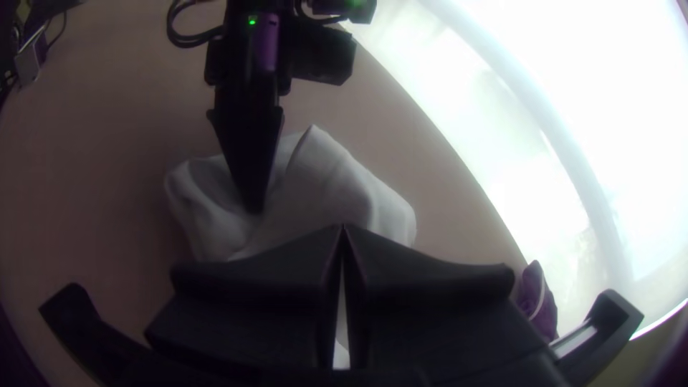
camera to point (368, 141) distance pls
(Unit: cm) Digits only.
Answer: 32.2
nearer the camera? point (489, 67) or point (530, 62)
Answer: point (530, 62)
Between point (256, 106) and point (403, 17), how much farther out is the latter, in cm? Digits only.
Answer: 40.0
Straight-line distance, point (256, 106) to point (403, 17), in cm? Digits only.
Answer: 57.0
